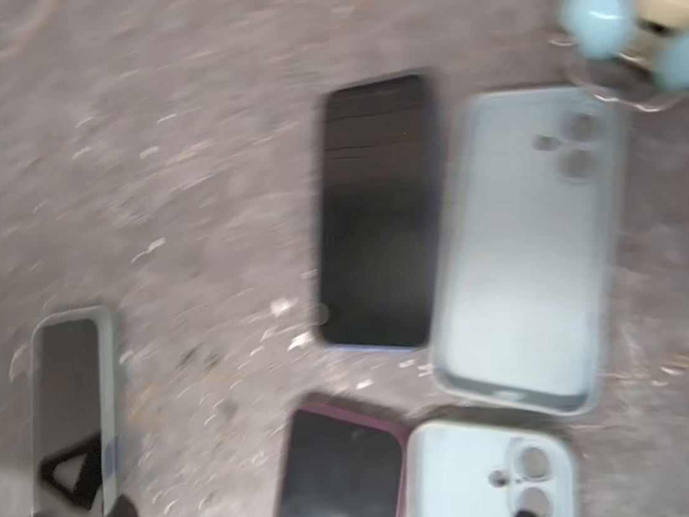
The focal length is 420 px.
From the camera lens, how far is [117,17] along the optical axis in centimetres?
35.9

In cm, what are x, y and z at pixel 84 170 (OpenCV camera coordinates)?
(-21.4, -6.6, 34.2)

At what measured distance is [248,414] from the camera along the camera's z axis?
25.8 cm

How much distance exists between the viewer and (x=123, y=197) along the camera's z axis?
0.32 metres

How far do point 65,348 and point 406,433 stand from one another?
9.99 inches

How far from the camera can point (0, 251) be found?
35.9cm

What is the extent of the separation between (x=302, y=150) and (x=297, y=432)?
0.541 ft

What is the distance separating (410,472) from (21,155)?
0.41 metres

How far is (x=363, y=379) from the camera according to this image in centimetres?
23.9

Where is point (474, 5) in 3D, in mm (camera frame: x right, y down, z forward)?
(74, -136, 259)

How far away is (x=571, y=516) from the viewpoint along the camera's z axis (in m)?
0.20

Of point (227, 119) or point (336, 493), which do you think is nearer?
point (336, 493)

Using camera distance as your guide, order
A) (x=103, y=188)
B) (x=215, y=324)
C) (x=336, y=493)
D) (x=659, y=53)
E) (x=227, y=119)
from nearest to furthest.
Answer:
(x=659, y=53) → (x=336, y=493) → (x=215, y=324) → (x=227, y=119) → (x=103, y=188)

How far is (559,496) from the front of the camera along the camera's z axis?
19.8 cm

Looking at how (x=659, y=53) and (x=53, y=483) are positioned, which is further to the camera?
(x=53, y=483)

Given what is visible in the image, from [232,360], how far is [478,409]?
0.15 metres

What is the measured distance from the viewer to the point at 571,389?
8.14 inches

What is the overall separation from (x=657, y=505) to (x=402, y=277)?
0.495 ft

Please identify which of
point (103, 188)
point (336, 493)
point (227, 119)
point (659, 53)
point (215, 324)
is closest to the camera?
point (659, 53)

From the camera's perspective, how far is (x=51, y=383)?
300 millimetres

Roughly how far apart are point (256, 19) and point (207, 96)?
0.06m

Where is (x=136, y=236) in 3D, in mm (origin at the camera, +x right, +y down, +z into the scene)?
(-158, -15, 313)

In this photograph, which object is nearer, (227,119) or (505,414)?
(505,414)
